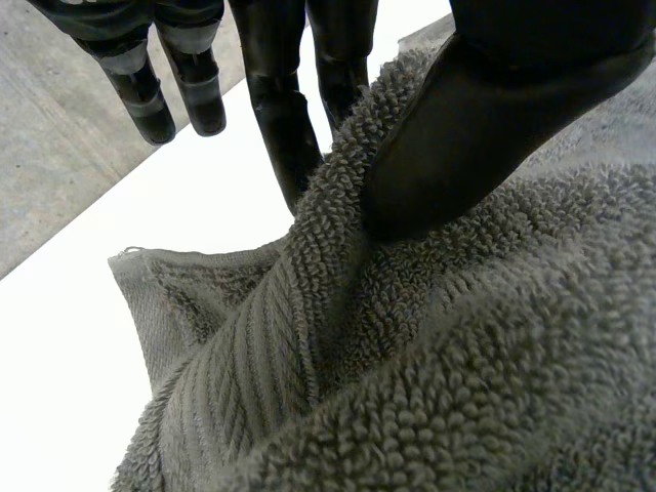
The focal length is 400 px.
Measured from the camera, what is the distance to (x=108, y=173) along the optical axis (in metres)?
0.57

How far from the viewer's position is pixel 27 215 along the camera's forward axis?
0.50m

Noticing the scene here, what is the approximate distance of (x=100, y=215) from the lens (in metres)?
0.50

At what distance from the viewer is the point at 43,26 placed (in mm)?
492

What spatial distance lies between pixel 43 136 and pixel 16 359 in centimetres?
31.8

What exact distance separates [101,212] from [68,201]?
0.07 m

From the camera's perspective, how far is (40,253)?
0.50m

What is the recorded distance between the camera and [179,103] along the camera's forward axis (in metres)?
0.62

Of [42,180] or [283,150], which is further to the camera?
[42,180]

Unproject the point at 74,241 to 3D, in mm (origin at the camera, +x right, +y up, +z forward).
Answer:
(-301, 10, 472)

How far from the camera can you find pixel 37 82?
49.4 cm

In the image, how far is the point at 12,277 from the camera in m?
0.48

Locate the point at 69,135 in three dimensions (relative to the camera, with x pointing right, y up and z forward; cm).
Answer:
(-34.2, 15.0, 52.6)

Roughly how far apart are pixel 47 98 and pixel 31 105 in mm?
20

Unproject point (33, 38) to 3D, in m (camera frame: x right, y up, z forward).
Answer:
(-0.360, 0.257, 0.486)

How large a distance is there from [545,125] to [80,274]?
1.403 feet

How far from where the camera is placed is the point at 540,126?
0.07 meters

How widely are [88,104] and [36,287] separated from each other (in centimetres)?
26.5

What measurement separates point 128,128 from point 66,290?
29.8 centimetres

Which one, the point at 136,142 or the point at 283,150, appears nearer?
the point at 283,150
